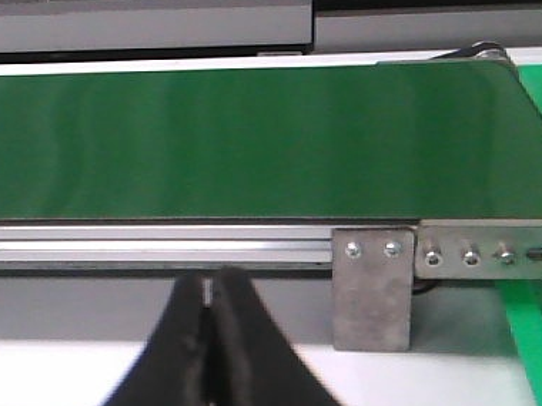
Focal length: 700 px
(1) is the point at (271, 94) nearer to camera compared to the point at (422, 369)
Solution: No
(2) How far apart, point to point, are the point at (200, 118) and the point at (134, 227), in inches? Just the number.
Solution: 4
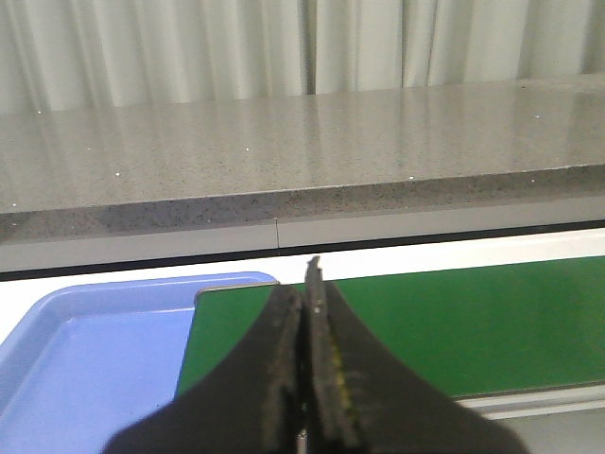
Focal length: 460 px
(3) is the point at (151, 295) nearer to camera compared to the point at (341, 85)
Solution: Yes
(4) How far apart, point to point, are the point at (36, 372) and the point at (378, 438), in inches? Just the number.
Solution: 19
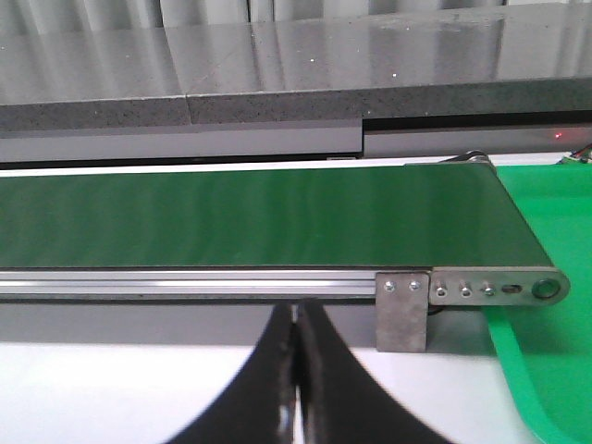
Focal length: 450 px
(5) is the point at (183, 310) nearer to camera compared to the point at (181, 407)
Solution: No
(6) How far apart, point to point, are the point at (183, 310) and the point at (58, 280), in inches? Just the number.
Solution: 4
